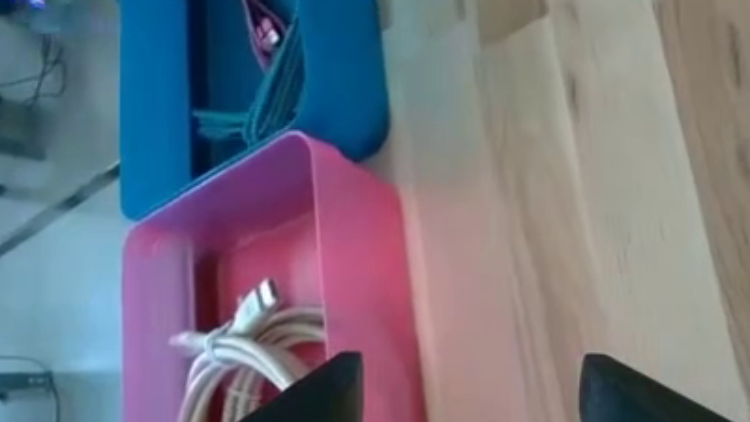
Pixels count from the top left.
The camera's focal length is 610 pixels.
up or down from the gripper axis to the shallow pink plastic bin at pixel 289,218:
down
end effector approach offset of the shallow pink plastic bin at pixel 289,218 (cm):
27
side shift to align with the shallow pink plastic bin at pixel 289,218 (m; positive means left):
0.09
